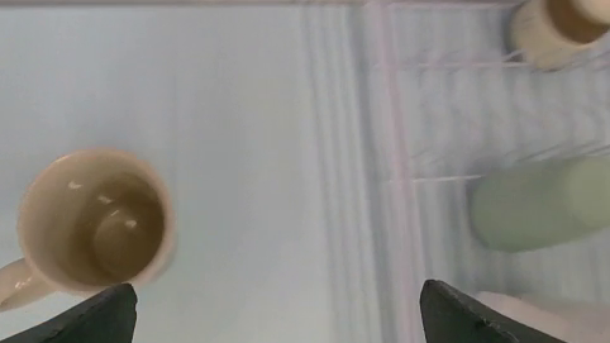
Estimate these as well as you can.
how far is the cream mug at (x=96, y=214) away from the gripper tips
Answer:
294mm
